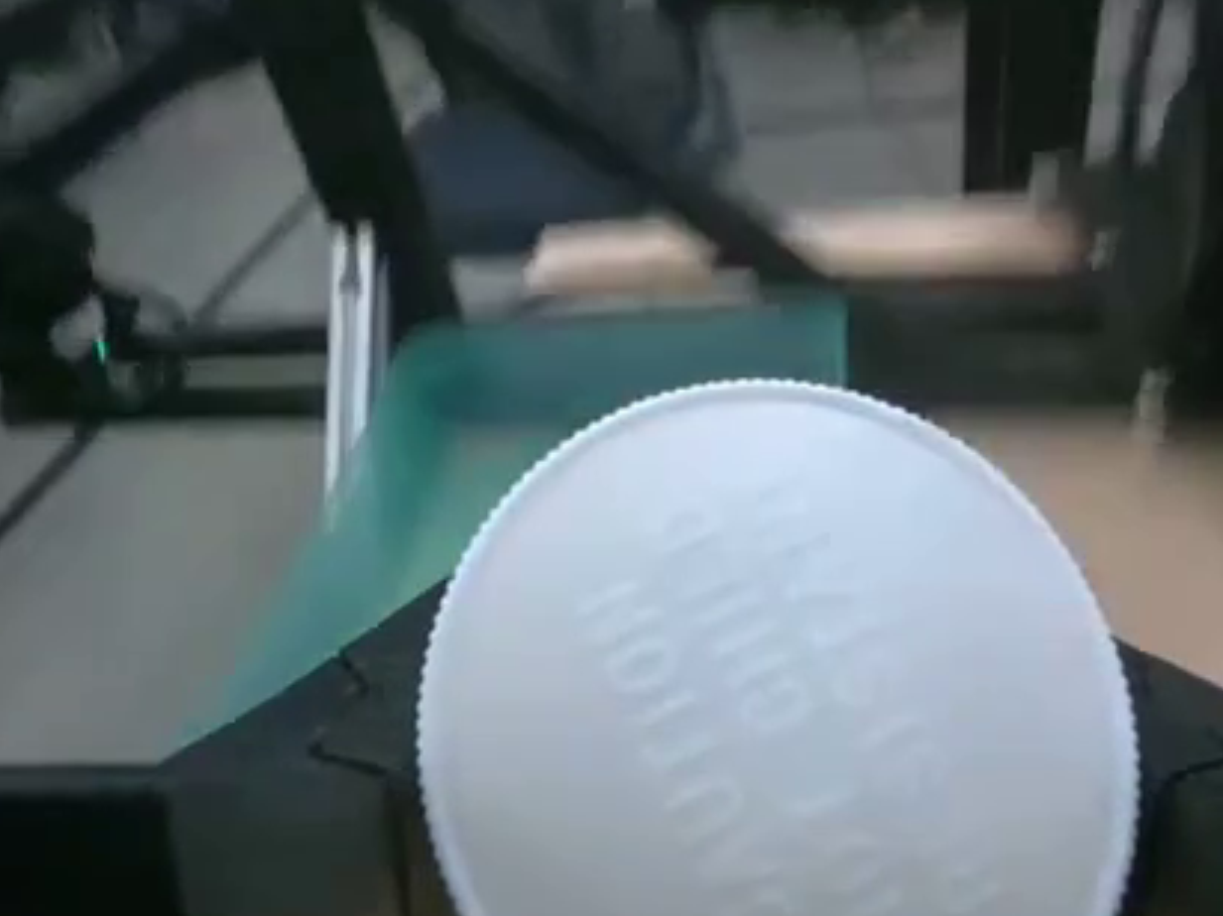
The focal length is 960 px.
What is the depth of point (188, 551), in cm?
162.4
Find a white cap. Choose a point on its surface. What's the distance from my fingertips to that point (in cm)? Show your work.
Where the fingertips would meet: pixel (712, 570), depth ≈ 10.9 cm
White cap: pixel (778, 703), depth ≈ 6.0 cm
Ahead = object depth - fingertip depth = 6.0 - 10.9 = -4.9 cm
Right of the fingertips ≈ -0.1 cm
Down from the fingertips ≈ 0.0 cm
Total distance = √(ahead² + right² + down²) = √((-4.9)² + (-0.1)² + 0.0²) = 4.9 cm
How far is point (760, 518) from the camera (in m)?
0.065
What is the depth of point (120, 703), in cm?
139.1
